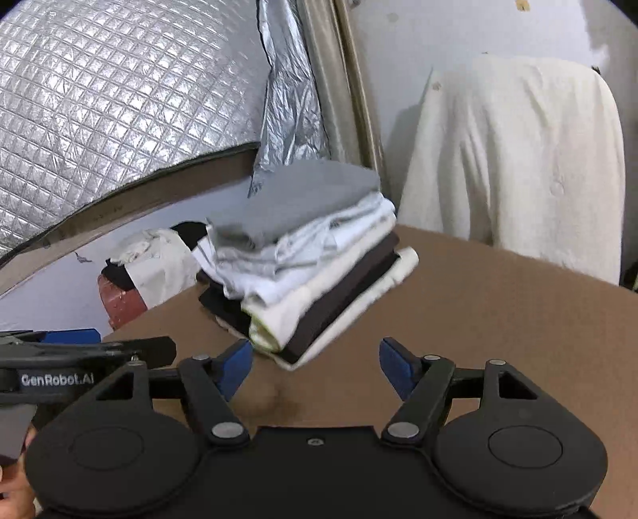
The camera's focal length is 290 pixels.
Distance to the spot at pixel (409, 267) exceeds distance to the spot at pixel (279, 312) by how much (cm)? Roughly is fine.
26
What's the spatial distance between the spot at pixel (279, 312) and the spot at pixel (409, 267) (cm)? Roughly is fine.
36
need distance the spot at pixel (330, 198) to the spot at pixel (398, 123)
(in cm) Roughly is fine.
112
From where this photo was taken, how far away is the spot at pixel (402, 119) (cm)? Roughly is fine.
123
